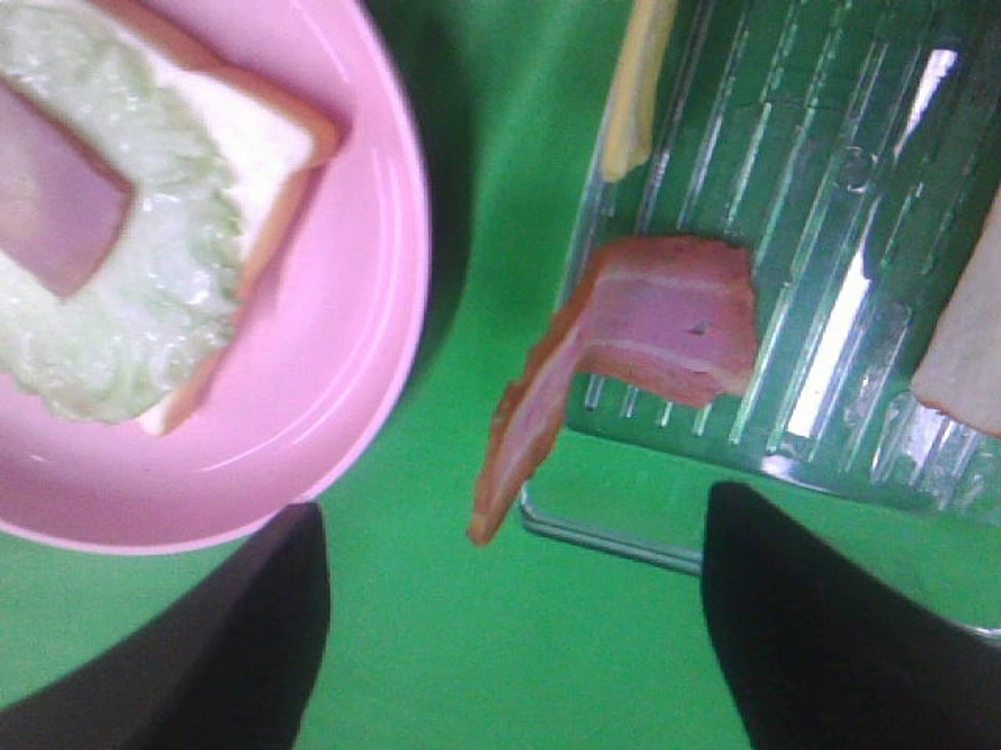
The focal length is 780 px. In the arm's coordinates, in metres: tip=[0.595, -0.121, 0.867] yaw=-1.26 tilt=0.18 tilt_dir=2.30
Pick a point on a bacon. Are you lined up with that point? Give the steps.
Bacon: at (626, 346)
Where the gripper would land: (528, 429)
Gap right in the picture ~ 0.020 m
Gap up in the picture ~ -0.016 m (as if seen from straight overhead; perspective puts the point's pixel above the landing spot)
Picture right, in the arm's axes = (cos(yaw), sin(yaw)) = (cos(-1.26), sin(-1.26)) = (0.306, -0.952)
Picture up, in the arm's axes = (-sin(yaw), cos(yaw)) = (0.952, 0.306)
Move = gap right * picture right + gap up * picture up = 0.020 * (0.306, -0.952) + (-0.016) * (0.952, 0.306) = (-0.009, -0.024) m
Target = tip + move = (0.595, -0.121) + (-0.009, -0.024) = (0.586, -0.145) m
Length of the move = sqrt((-0.009)**2 + (-0.024)**2) = 0.026 m
Lined up (within 0.02 m)? 0.026 >= 0.02, so no
